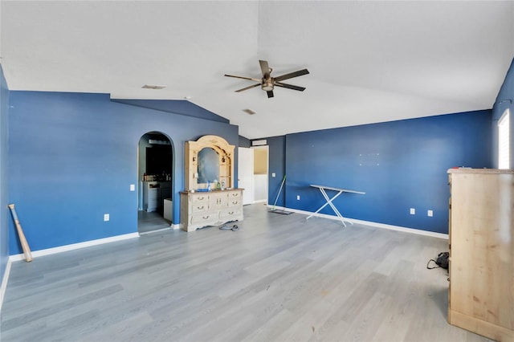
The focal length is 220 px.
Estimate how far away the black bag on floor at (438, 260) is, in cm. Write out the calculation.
Endpoints: (426, 264), (448, 264)
Real size ≈ 29.7 cm
Size in the image = 448 - 426 = 22 px
Depth = focal length * real size / size in the image = 220 * 29.7 / 22 = 297.0 cm
